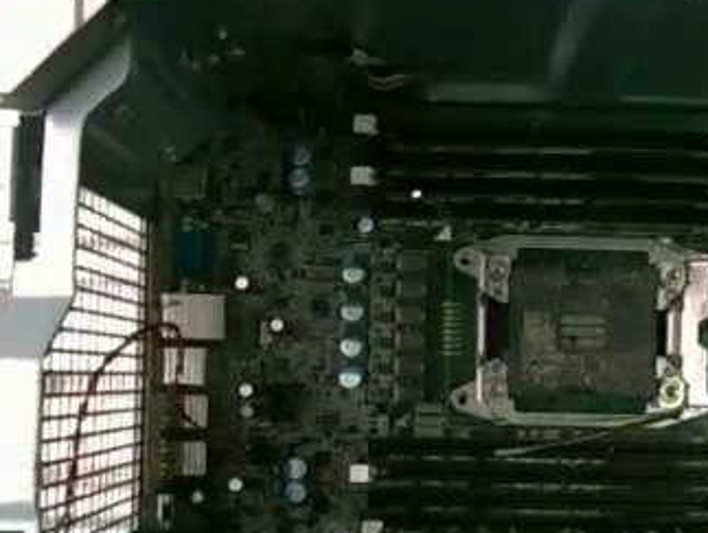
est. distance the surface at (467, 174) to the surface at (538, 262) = 4.5 cm.
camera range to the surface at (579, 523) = 33.0 cm.
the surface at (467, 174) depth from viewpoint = 35.2 cm.
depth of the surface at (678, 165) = 34.3 cm.
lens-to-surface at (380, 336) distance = 34.7 cm.
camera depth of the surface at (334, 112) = 36.0 cm.
